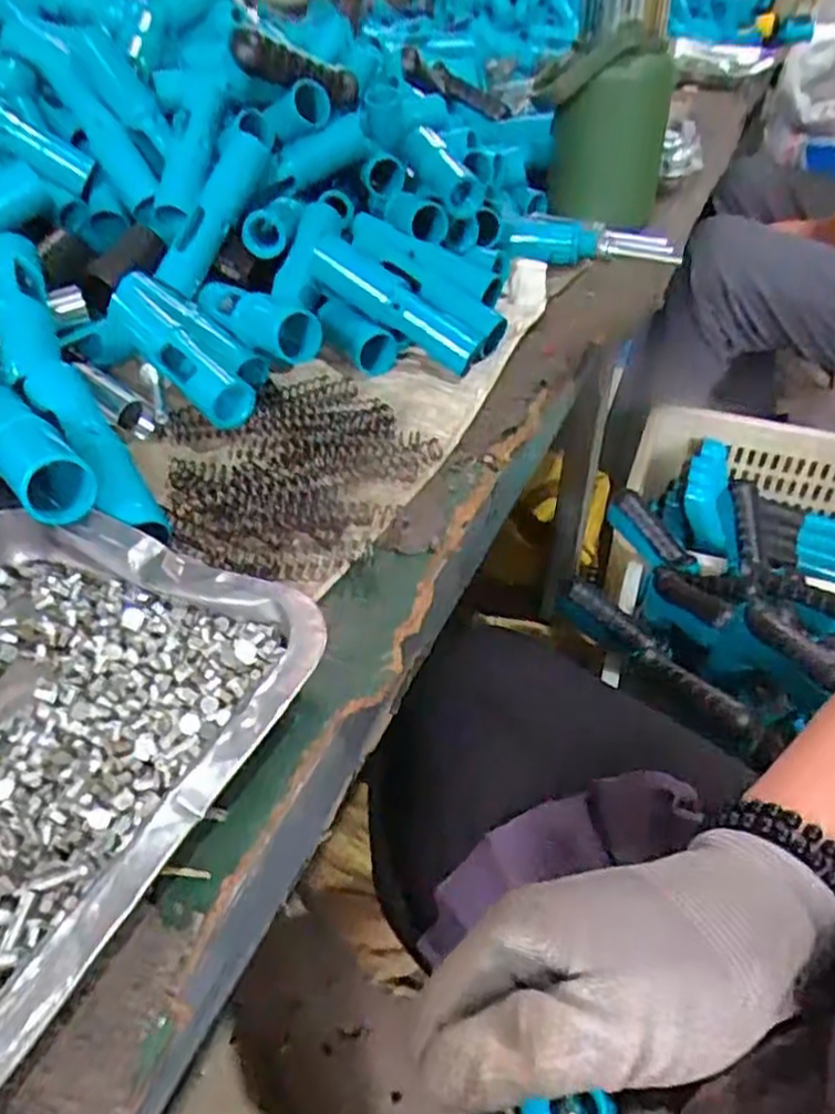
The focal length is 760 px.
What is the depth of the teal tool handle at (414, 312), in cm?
48.9
